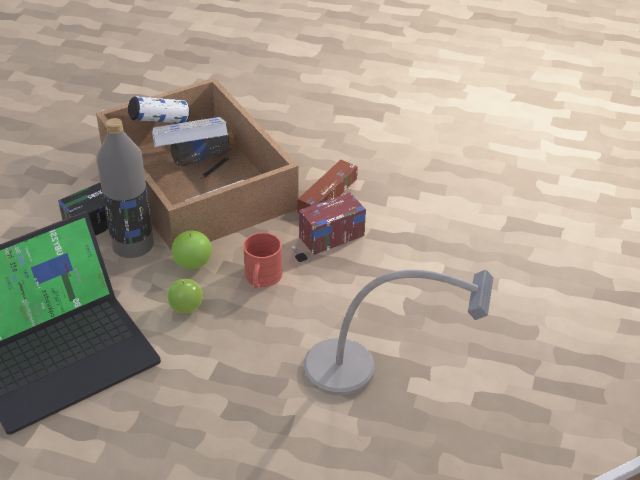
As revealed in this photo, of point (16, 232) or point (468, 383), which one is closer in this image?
point (468, 383)

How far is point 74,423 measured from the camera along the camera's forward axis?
5.605 ft

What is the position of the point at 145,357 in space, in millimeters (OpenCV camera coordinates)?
(-324, 218, 1809)

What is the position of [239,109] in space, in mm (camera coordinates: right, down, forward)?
(-184, -299, 2229)

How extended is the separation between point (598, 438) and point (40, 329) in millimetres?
1047

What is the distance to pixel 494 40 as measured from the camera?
8.887ft

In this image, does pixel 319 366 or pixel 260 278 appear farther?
pixel 260 278

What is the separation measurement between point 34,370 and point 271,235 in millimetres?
526

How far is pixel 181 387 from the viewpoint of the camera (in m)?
1.77

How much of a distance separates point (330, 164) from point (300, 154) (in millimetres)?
80

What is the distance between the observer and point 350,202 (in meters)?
2.05

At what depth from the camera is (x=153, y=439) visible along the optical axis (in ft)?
5.53

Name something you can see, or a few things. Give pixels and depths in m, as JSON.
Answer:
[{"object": "box", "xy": [329, 185], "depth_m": 2.155}, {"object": "mug", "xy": [259, 266], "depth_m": 1.914}]

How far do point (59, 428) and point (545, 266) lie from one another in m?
1.02

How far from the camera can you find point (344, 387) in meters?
1.75

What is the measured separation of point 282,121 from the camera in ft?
7.89

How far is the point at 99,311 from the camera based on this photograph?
189.5cm
